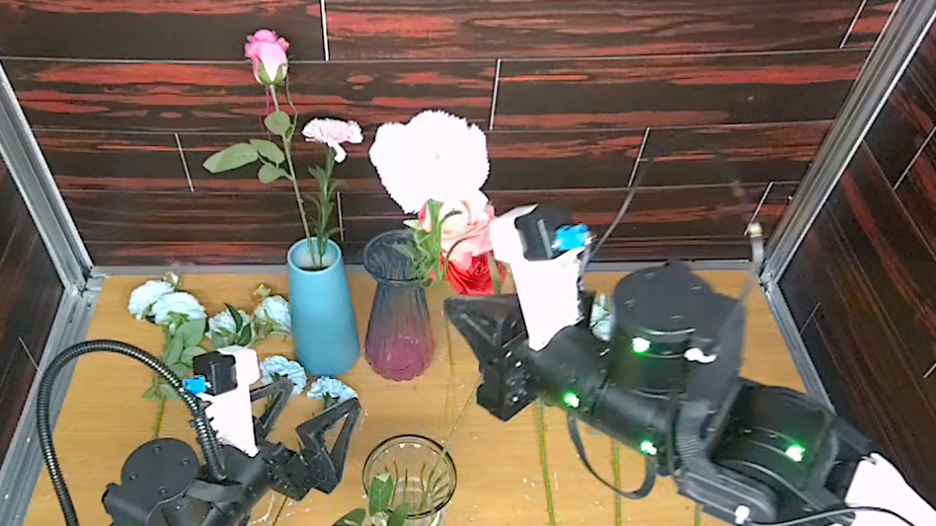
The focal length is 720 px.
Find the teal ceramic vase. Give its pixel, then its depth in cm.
(324, 330), 100.4 cm
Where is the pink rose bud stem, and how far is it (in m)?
(268, 50), 0.861 m
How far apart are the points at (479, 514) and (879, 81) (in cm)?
78.5
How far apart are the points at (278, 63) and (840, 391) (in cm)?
92.6
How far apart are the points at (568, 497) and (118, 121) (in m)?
0.810
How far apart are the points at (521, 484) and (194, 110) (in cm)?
68.1
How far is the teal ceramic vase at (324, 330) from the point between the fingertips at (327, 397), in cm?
30.3
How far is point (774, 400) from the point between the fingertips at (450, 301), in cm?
24.2
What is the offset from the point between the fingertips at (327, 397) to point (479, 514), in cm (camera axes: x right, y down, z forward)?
17.9, 17.4, 24.2
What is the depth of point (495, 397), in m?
0.507
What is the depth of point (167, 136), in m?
1.045
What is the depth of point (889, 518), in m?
0.401
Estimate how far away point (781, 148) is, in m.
1.078
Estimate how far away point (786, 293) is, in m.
1.244
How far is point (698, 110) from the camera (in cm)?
101.5
